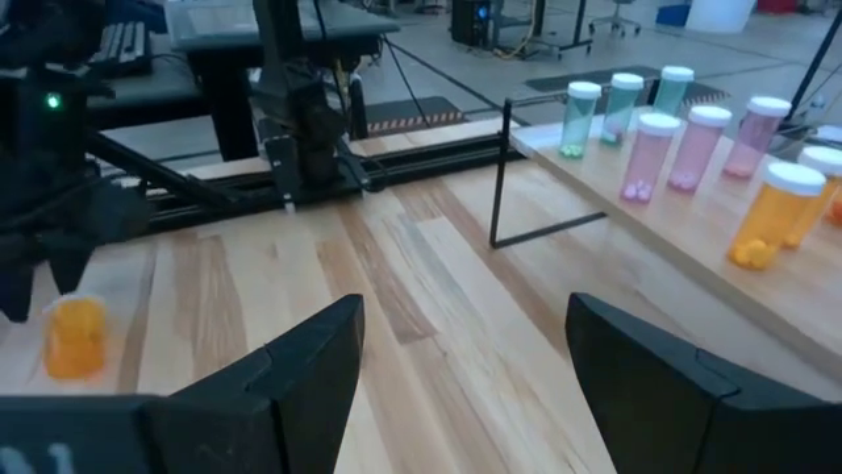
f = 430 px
Centring the white cap at (767, 105) horizontally in the frame: does it need to travel right or left? Return JSON.
=> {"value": "left"}
Should the gripper move down or up in the image if it needs to back off from the white cap at (767, 105)? Return JSON.
=> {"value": "down"}
In the picture, do the jaws of the gripper sit to the left or to the right of the bottle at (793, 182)? Return JSON.
=> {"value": "left"}
